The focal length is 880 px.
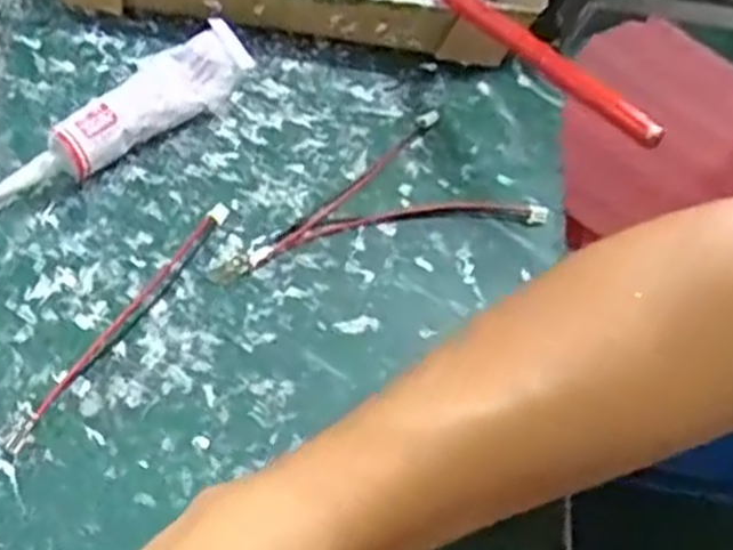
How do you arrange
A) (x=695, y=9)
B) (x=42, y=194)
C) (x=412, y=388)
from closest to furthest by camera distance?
(x=412, y=388) < (x=42, y=194) < (x=695, y=9)

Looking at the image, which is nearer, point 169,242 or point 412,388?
point 412,388

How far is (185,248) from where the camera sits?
0.369 metres

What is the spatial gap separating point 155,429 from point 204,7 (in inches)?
8.38

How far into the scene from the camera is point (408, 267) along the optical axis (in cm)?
39.0

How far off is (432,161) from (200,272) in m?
0.124

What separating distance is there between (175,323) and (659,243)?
0.182m

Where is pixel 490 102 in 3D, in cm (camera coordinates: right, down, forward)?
(5.8, -8.3, 44.6)

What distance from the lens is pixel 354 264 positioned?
0.384 m

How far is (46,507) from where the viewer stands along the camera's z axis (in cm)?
30.7

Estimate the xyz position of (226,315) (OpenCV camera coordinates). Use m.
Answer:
(-0.058, 0.017, 0.360)

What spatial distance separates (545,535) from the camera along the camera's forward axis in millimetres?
345

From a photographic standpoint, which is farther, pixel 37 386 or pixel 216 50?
pixel 216 50

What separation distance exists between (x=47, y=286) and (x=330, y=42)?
0.624 ft

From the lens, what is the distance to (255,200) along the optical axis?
15.33 inches

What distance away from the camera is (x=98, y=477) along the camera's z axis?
317mm

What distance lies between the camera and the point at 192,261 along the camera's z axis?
1.203 feet

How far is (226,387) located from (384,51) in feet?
0.656

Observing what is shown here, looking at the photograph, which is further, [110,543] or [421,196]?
[421,196]

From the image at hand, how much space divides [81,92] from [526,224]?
8.32 inches

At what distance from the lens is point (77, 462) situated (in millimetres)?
318

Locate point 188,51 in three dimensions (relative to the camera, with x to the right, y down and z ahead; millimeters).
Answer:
(-82, -103, 405)

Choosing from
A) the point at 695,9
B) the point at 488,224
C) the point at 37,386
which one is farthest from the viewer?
the point at 695,9
